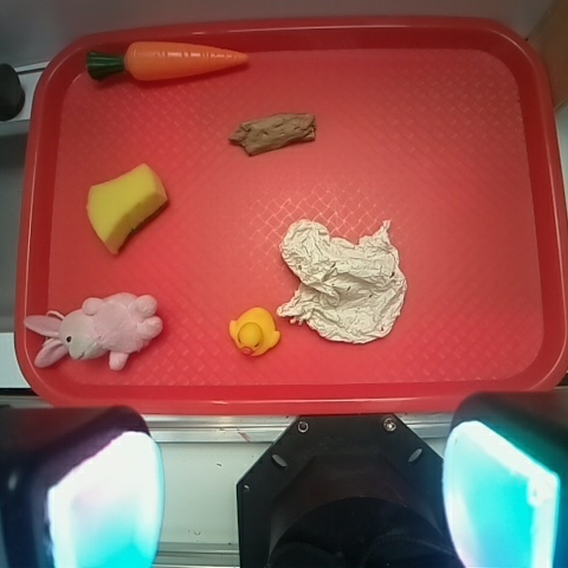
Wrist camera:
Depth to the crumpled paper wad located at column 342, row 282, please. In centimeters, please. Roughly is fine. 26 cm.
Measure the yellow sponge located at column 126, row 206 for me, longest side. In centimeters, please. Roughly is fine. 6 cm.
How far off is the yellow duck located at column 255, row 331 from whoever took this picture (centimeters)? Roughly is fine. 27 cm.
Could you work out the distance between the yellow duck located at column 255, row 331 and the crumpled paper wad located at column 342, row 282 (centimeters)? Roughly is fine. 7 cm.
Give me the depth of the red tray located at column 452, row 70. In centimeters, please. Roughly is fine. 30 cm.
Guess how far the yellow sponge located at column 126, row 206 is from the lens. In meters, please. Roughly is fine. 0.27 m.
